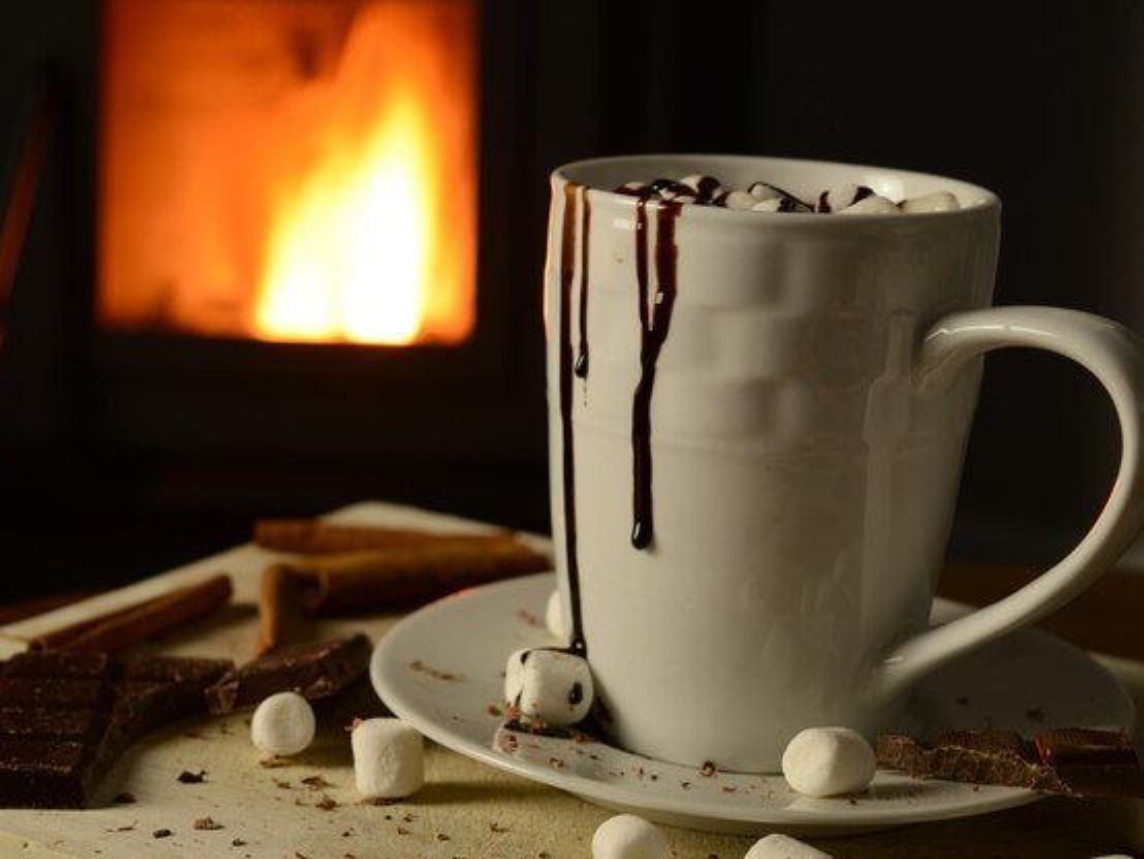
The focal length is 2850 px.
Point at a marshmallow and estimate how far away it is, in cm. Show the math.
Location: (829, 762)
Opposite edges: (781, 762), (874, 760)
Span in the image = √((874 - 781)² + (762 - 760)²) = 93 px
Real span ≈ 1.7 cm
Distance = focal length · real span / span in the image = 2850 · 1.7 / 93 = 52.1 cm
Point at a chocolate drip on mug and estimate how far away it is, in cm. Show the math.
Location: (570, 409)
Opposite edges: (566, 182), (570, 649)
Span in the image = √((570 - 566)² + (649 - 182)²) = 467 px
Real span ≈ 9.0 cm
Distance = focal length · real span / span in the image = 2850 · 9.0 / 467 = 54.9 cm
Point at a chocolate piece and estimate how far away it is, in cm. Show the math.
Location: (1023, 760)
Opposite edges: (876, 750), (1142, 771)
Span in the image = √((1142 - 876)² + (771 - 750)²) = 267 px
Real span ≈ 4.9 cm
Distance = focal length · real span / span in the image = 2850 · 4.9 / 267 = 52.3 cm
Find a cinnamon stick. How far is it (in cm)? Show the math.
Location: (397, 575)
Opposite edges: (261, 595), (546, 558)
Span in the image = √((546 - 261)² + (595 - 558)²) = 287 px
Real span ≈ 6.9 cm
Distance = focal length · real span / span in the image = 2850 · 6.9 / 287 = 68.5 cm
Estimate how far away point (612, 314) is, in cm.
53.5
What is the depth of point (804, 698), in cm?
54.5
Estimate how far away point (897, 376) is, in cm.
52.6
